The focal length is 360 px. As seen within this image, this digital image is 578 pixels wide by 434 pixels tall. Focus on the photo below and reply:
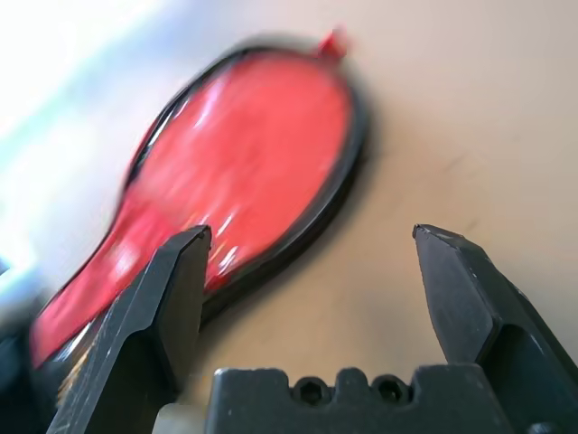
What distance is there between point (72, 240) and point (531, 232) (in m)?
0.314

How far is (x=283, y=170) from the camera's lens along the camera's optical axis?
0.229 meters

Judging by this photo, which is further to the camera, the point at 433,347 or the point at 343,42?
the point at 343,42

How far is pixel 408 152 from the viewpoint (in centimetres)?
21.2

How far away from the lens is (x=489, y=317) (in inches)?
2.96

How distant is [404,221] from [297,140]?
87 millimetres

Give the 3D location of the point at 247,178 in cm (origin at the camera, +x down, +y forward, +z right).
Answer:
(-2.5, 23.6, -2.4)

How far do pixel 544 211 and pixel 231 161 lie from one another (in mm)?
185

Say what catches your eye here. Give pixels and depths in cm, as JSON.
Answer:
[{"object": "case", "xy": [244, 153], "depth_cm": 24.7}]

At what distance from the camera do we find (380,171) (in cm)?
21.4

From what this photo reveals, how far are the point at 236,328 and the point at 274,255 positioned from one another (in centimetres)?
4.8

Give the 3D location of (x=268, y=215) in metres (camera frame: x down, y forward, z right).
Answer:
(0.000, 0.219, -0.009)

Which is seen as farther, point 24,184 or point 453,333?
point 24,184

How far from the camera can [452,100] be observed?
0.216 meters

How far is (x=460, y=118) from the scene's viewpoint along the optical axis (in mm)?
209

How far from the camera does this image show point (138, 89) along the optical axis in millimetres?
333

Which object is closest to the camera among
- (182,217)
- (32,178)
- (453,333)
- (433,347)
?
(453,333)

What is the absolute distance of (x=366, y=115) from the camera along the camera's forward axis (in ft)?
0.763
